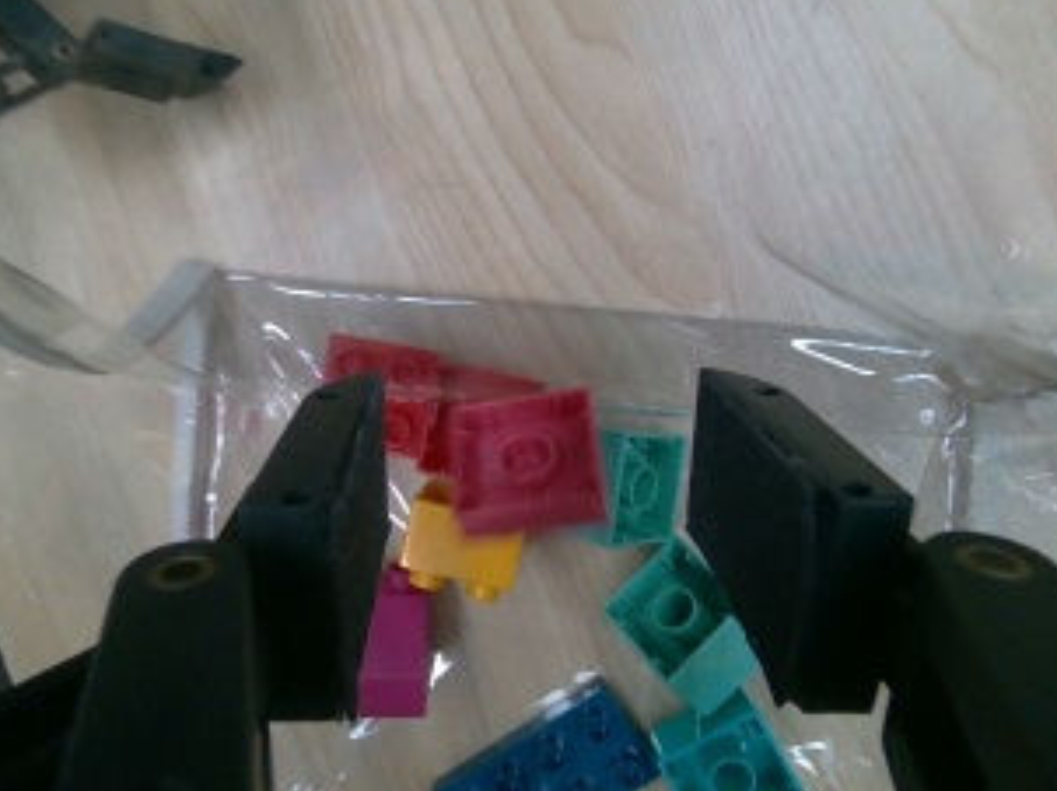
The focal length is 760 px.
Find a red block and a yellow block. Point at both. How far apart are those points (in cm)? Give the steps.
Red block: at (523, 442), depth: about 20.1 cm
Yellow block: at (446, 558), depth: about 20.4 cm
Offset in the image plane: about 3.7 cm
Depth offset = 20.4 - 20.1 = 0.3 cm
Straight-line distance = sqrt(offset in the image plane^2 + depth offset^2) = sqrt(3.7^2 + 0.3^2) = 3.7 cm
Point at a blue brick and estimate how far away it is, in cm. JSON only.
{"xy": [579, 750], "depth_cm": 22.6}
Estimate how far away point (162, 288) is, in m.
0.24
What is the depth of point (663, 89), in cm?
22.9
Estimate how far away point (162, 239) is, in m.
0.24
